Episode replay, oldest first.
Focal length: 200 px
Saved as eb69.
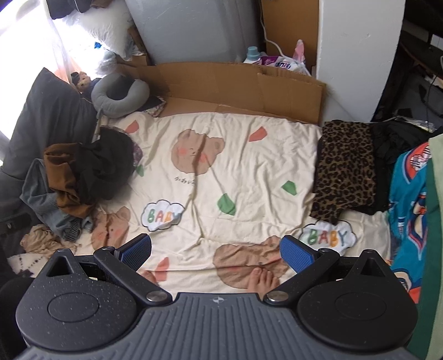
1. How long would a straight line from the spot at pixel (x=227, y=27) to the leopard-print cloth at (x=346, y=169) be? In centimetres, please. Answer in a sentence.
That's roughly 65.2 cm.
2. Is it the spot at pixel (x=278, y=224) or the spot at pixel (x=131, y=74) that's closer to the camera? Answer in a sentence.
The nearer one is the spot at pixel (x=278, y=224).
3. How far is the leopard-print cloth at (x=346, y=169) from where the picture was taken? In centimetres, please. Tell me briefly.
Around 53.9 cm.
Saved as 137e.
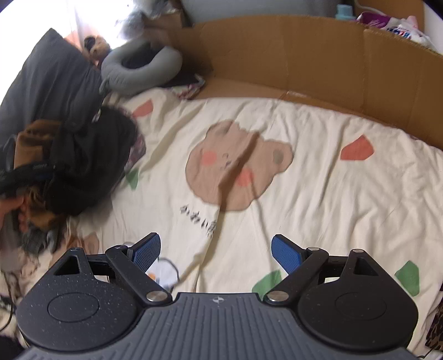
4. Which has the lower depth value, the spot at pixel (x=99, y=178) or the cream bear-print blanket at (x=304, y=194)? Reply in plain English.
The cream bear-print blanket at (x=304, y=194), by the look of it.
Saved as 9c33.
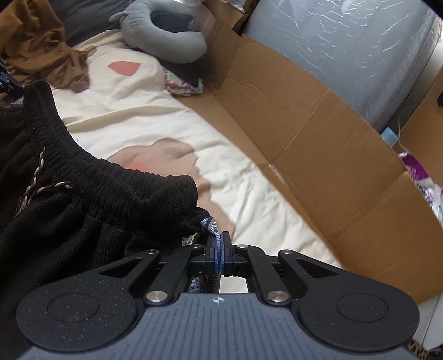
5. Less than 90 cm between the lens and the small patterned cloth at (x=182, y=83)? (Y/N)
Y
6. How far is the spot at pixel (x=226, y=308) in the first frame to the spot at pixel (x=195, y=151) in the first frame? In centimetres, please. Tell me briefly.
Straight line: 73.7 cm.
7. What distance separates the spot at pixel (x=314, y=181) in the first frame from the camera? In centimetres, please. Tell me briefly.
60.9 cm from the camera.
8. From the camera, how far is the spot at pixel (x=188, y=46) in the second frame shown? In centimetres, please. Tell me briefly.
Close to 60.0 cm.
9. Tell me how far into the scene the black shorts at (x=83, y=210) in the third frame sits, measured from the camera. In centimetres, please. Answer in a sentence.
The camera is 14.0 cm from the black shorts at (x=83, y=210) in the third frame.
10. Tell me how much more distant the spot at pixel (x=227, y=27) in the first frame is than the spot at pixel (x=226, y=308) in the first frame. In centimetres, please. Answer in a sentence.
My estimate is 54.9 cm.
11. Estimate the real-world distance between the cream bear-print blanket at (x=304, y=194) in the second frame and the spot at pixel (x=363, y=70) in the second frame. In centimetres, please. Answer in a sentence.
That's roughly 29.5 cm.
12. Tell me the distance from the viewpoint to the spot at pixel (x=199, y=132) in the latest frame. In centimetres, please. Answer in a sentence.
The spot at pixel (x=199, y=132) in the latest frame sits about 39.0 cm away.
